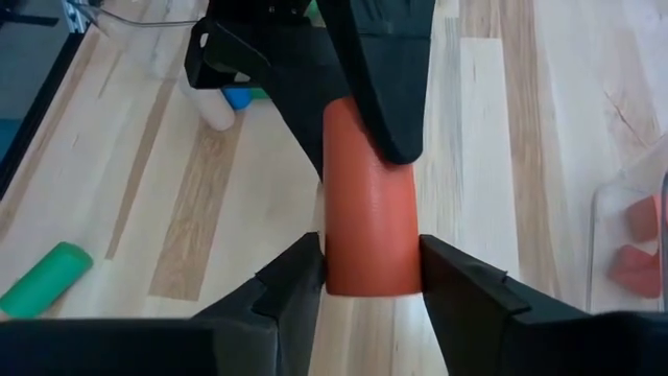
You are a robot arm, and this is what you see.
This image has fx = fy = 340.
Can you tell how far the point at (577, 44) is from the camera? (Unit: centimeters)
Looks like 35.0 cm.
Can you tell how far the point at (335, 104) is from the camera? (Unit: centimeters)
Looks like 10.8 cm.
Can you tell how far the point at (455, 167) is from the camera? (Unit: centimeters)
Looks like 31.0 cm.
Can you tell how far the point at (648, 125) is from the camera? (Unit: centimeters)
Looks like 30.9 cm.
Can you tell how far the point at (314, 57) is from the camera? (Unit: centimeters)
Looks like 13.8 cm.
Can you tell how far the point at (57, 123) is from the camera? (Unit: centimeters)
Looks like 36.9 cm.
